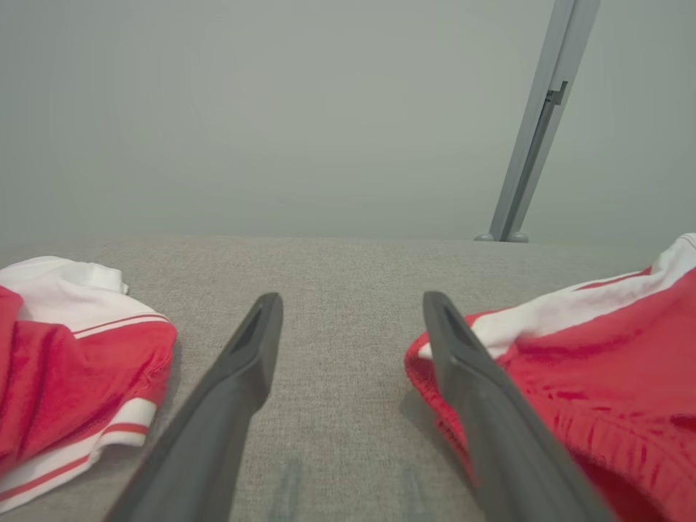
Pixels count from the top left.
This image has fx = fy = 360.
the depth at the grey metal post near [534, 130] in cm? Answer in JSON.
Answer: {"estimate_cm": 57.8}
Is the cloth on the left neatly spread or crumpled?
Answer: The cloth on the left is crumpled.
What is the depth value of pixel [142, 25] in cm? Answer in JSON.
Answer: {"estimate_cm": 48.4}
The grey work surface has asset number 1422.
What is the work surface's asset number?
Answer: The work surface's asset number is 1422.
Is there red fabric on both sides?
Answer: Yes, on both sides.
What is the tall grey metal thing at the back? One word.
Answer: Post
